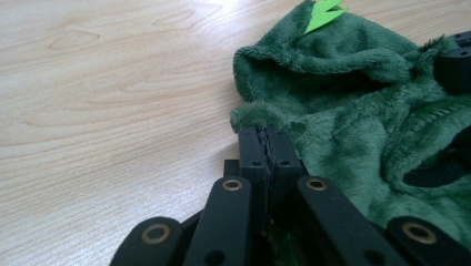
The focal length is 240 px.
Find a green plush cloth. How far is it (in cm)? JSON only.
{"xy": [338, 84], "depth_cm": 15.4}
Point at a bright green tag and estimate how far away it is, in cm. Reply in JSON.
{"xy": [322, 14], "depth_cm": 13.9}
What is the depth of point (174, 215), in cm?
12.4
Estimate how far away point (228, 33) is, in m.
0.188
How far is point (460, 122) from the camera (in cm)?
9.9
